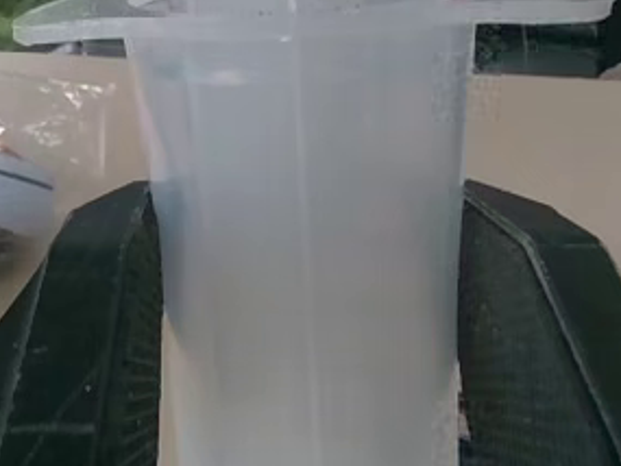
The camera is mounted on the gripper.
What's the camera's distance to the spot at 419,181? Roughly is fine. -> 9 cm
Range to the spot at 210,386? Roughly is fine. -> 10 cm
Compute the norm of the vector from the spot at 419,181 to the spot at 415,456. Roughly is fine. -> 3 cm
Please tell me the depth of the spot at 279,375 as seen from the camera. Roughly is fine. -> 10 cm
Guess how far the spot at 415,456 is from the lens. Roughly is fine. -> 10 cm
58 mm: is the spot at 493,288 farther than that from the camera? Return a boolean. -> True
